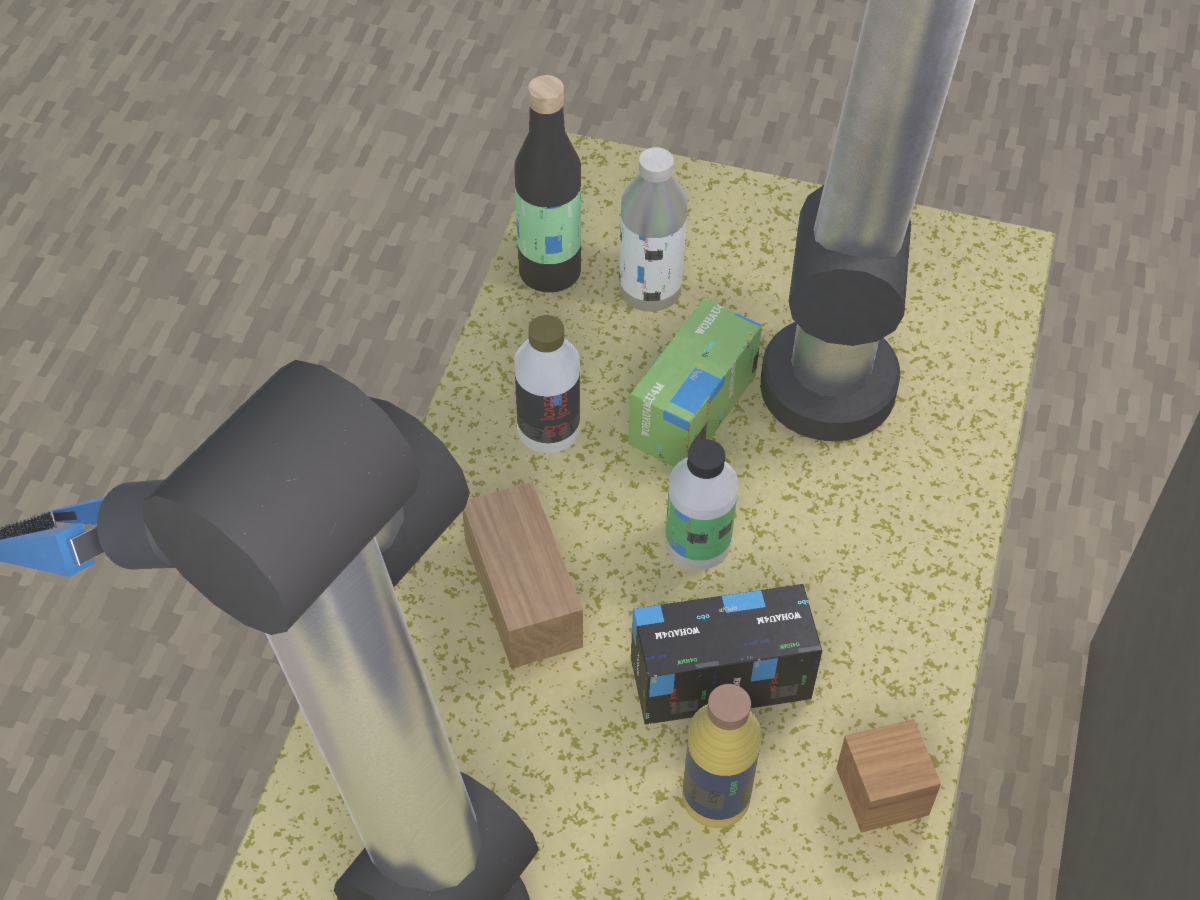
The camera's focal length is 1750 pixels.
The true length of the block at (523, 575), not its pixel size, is 0.14 m.
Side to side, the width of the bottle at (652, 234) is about 0.06 m.
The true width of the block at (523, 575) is 0.07 m.
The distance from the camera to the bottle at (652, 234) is 1.56 m.
